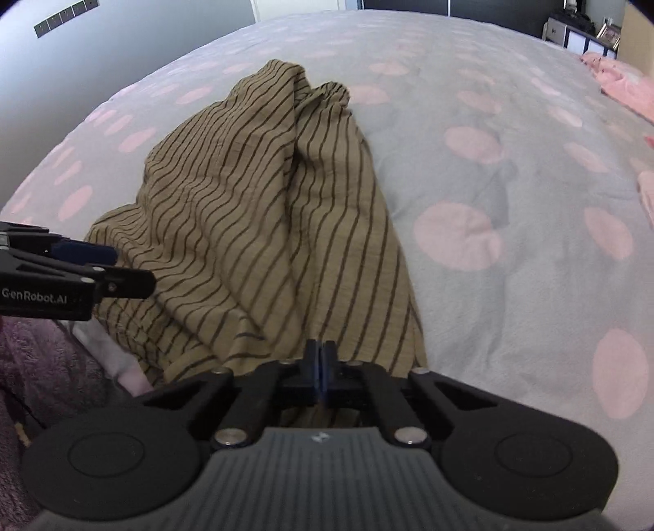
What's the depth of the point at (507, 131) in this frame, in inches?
11.7
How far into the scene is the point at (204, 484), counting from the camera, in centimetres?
4.1
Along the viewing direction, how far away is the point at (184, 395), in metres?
0.074
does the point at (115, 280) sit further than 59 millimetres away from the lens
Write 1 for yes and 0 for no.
1
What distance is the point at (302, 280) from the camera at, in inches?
7.1
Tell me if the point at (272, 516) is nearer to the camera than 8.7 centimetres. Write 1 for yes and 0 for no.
1
